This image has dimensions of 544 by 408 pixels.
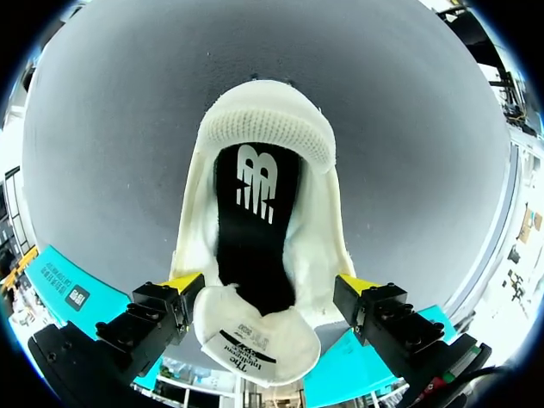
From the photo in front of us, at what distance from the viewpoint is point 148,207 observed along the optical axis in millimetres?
173

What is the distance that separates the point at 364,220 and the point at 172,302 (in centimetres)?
19.8

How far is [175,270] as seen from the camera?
0.09m

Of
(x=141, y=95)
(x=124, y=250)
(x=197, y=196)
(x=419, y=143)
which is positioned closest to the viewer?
(x=197, y=196)

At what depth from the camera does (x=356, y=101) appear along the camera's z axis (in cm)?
14.5

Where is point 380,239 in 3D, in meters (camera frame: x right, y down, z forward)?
(0.140, 0.045, 0.201)

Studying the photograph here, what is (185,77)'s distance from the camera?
0.423 ft

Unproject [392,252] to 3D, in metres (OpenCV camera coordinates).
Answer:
(0.172, 0.068, 0.211)

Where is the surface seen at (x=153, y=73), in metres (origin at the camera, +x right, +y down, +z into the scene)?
(-0.122, -0.137, 0.122)

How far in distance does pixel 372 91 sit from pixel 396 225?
0.17 metres

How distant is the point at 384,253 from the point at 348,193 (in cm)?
11.4

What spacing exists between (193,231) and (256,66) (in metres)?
0.15

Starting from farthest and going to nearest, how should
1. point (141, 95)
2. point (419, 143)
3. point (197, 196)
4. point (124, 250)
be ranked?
1. point (124, 250)
2. point (419, 143)
3. point (141, 95)
4. point (197, 196)

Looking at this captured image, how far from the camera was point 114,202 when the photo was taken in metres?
0.17

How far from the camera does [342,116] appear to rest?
15.0cm

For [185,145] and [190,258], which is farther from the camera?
[185,145]

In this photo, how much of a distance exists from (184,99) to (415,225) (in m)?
0.32

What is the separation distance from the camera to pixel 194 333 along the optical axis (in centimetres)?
26.3

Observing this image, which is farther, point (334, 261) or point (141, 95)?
point (141, 95)

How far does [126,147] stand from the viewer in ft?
0.48

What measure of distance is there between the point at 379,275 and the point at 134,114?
0.38m

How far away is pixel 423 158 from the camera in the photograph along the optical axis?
166 millimetres

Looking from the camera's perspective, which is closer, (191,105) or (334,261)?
(334,261)
